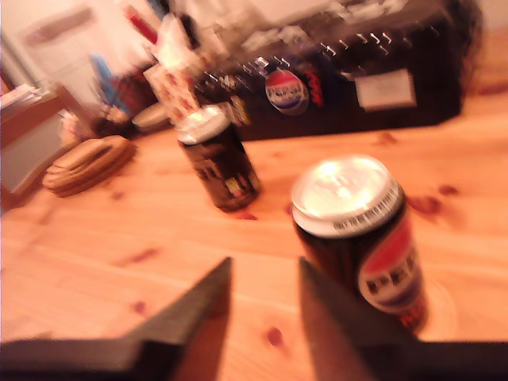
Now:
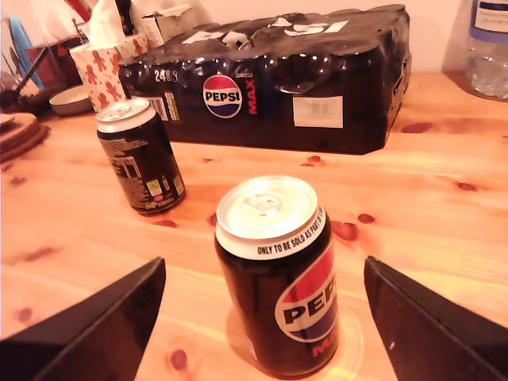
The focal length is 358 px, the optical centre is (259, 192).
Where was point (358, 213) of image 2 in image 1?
[437, 185]
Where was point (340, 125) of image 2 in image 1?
[409, 99]
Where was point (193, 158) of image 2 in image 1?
[265, 155]
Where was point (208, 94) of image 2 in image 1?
[270, 90]
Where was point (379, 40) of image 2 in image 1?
[439, 5]
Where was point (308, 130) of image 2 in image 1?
[375, 109]
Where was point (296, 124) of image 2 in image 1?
[362, 105]
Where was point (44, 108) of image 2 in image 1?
[128, 128]
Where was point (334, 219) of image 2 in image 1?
[412, 194]
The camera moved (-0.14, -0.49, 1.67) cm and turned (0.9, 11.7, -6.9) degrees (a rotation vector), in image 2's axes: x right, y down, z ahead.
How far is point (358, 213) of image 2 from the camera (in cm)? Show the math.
Match in image 1: (437, 185)
Lens distortion: small
Without the rotation = (437, 185) rotated by (-0.9, -11.7, 6.9) degrees = (353, 207)
Disparity in y = 207 - 213 = -6 px, too small to triangulate
Depth ~ 34.6 cm
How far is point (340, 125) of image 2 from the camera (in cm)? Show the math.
Match in image 1: (409, 99)
Lens distortion: small
Without the rotation = (409, 99) rotated by (-0.9, -11.7, 6.9) degrees = (337, 124)
Disparity in x = 337 - 340 = -3 px, too small to triangulate
Depth ~ 42.0 cm
